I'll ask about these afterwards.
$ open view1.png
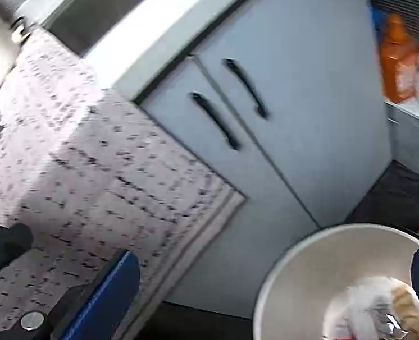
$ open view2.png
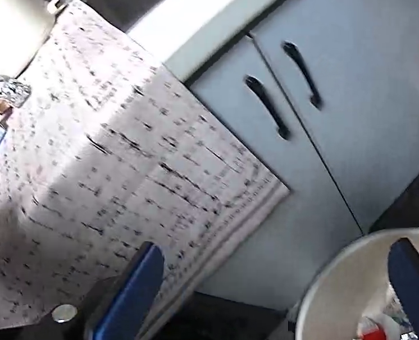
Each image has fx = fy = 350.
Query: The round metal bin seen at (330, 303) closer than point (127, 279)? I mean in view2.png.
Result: No.
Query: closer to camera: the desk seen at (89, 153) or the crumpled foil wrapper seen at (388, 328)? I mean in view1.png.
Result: The desk.
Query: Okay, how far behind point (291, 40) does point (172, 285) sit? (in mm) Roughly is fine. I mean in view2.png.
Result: 118 mm.
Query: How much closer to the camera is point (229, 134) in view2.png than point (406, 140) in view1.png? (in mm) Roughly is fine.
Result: 443 mm.
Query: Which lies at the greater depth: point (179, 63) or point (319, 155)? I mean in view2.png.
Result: Point (319, 155).
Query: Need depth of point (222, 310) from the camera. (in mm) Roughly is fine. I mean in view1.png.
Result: 776 mm.
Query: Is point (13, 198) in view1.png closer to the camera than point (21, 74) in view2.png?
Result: Yes.
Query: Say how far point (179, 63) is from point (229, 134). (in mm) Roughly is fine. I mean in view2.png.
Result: 110 mm.
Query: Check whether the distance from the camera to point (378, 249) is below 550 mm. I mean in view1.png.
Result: Yes.
